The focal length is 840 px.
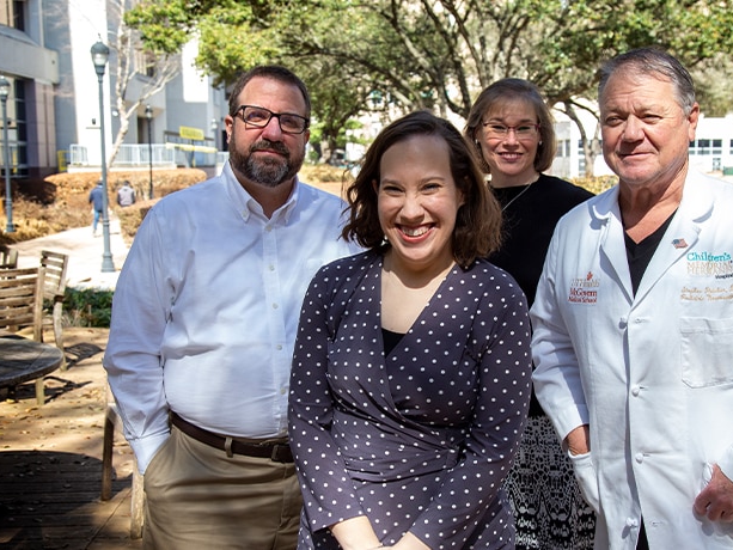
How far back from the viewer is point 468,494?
2.00 meters

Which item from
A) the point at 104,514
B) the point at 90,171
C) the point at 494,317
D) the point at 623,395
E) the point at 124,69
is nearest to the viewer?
the point at 494,317

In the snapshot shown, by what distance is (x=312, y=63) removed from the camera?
24.4 m

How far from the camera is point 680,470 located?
236cm

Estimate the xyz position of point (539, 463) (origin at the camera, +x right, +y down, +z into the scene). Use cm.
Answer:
(64, 69, 304)

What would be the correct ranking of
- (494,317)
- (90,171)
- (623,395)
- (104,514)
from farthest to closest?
(90,171) > (104,514) > (623,395) > (494,317)

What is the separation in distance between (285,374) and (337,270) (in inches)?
24.0

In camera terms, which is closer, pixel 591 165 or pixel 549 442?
pixel 549 442

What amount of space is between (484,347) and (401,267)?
1.10 feet

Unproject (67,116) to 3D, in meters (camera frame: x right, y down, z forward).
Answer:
(-13.95, -7.41, 40.12)

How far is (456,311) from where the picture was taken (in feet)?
6.82

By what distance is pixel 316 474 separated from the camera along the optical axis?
207 cm

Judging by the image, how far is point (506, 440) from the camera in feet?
6.69

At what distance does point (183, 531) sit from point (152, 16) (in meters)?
18.5

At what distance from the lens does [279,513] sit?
9.12ft

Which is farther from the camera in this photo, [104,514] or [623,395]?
[104,514]

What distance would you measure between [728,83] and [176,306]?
3999 cm

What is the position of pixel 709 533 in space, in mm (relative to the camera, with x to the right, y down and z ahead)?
(986, 744, 2356)

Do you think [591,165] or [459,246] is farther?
[591,165]

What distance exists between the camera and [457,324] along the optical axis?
6.79 ft

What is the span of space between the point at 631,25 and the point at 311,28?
22.9ft

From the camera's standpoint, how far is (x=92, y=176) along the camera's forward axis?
32.4m

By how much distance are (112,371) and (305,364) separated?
94cm
